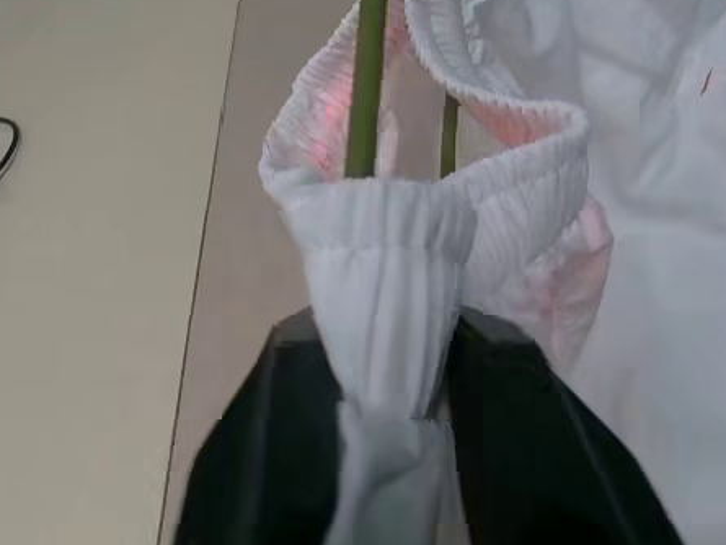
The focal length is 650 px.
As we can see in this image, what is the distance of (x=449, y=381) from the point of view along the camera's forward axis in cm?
7.5

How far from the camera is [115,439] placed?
0.318 m

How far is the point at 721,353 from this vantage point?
23.0cm

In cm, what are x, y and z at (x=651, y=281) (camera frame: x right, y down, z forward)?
(11.0, 0.4, 25.1)

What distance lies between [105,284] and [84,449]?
4.12 inches

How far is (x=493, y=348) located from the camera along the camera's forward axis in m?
0.072

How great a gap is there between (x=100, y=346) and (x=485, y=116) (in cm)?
30.1

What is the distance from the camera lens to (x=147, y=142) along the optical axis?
0.440m

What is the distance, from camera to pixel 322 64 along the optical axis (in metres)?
0.132

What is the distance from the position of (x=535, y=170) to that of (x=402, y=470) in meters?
0.053

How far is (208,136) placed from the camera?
420 millimetres

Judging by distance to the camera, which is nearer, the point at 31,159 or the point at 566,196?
the point at 566,196

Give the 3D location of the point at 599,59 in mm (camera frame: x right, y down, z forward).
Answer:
(97, -88, 271)

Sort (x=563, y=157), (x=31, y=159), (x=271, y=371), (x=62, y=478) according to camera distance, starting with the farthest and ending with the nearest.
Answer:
(x=31, y=159), (x=62, y=478), (x=563, y=157), (x=271, y=371)

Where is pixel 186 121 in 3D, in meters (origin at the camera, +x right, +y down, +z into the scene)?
(-0.122, -0.104, 0.437)

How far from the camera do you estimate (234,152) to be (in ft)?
1.319

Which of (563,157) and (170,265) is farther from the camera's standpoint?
(170,265)

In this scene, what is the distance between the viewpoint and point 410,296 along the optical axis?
69mm

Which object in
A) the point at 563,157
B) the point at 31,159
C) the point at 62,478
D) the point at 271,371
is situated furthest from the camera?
the point at 31,159

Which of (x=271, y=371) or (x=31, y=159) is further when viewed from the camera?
(x=31, y=159)

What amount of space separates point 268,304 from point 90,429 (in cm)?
11.7

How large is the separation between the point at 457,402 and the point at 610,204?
228mm
